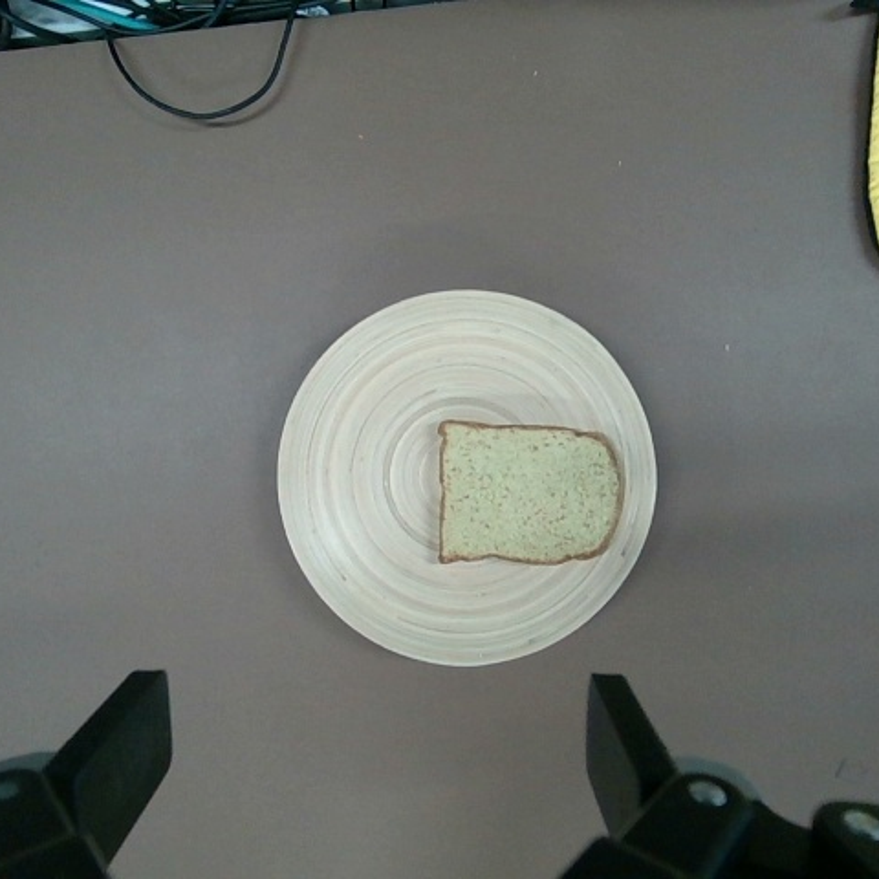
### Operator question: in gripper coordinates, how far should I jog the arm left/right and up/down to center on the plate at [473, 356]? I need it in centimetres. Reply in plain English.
It's 5.0 cm to the right and 10.0 cm up.

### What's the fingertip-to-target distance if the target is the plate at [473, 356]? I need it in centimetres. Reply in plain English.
Around 44.2 cm to the plate at [473, 356].

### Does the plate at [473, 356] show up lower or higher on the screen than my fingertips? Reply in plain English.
In the camera image, the plate at [473, 356] appears higher than the fingertips.

